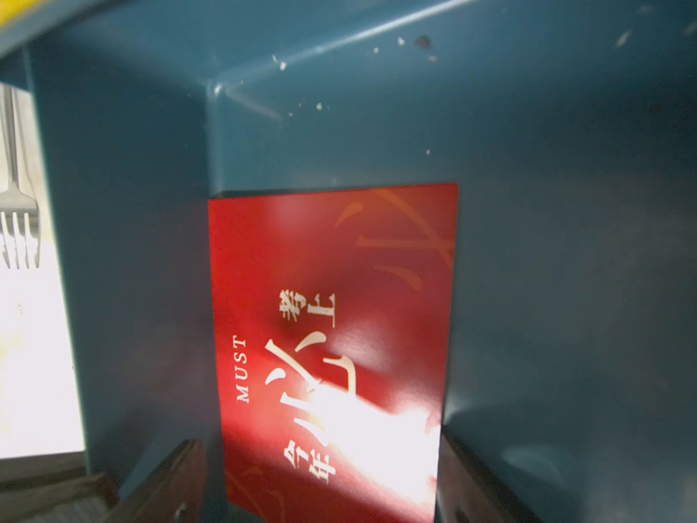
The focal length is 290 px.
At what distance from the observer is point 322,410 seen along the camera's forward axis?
103 mm

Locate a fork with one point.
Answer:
(14, 227)

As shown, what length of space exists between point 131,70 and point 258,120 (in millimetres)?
38

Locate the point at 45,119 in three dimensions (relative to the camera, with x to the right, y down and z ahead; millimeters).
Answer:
(-77, -34, 70)

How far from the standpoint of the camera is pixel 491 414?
0.086 metres

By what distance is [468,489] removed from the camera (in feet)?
0.243

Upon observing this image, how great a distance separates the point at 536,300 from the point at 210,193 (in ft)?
0.370

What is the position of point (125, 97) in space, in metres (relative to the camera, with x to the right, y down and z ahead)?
(-0.067, -0.045, 0.084)

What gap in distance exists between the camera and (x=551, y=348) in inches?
3.18

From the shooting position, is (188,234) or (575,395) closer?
(575,395)

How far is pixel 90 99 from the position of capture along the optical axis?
7.7 cm

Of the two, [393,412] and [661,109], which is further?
[393,412]

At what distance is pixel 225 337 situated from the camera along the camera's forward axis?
0.113 m

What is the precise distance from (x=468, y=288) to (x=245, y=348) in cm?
8.2

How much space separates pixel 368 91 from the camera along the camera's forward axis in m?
0.090

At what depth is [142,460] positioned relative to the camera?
9.0 centimetres

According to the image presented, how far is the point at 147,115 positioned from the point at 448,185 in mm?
93
